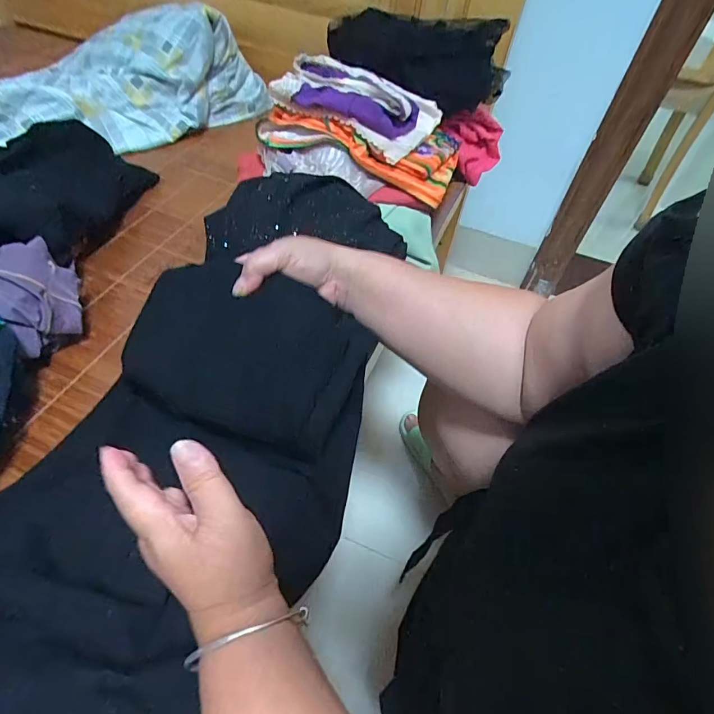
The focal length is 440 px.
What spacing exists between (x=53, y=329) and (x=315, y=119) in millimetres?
403

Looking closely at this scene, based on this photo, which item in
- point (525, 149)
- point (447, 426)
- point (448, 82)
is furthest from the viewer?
point (525, 149)

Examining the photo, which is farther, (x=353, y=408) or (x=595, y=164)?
(x=595, y=164)

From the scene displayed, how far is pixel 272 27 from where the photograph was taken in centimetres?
83.4

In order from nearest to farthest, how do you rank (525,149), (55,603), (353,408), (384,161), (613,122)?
(55,603) < (353,408) < (384,161) < (613,122) < (525,149)

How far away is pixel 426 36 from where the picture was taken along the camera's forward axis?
0.656m

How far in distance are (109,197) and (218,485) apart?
529mm

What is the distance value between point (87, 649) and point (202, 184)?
620 mm

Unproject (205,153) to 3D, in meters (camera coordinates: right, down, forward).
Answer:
(-0.255, -0.341, 0.733)

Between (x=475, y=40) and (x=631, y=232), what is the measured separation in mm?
1216

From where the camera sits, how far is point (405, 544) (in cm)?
75.8

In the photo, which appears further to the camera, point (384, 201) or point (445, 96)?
point (445, 96)

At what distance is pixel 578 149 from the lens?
1.234 m

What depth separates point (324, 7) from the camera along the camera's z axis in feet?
2.720

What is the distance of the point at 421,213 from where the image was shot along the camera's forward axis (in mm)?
600

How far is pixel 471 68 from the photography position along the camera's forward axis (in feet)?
2.475

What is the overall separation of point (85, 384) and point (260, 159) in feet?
1.232

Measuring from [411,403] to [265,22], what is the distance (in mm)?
785

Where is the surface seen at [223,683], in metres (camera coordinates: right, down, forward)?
(-0.069, 0.169, 0.226)

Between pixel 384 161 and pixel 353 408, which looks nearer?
pixel 353 408

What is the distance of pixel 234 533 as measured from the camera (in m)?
0.245

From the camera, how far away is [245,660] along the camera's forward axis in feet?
0.749

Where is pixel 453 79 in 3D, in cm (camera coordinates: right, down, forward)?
(17.2, -49.3, 77.6)
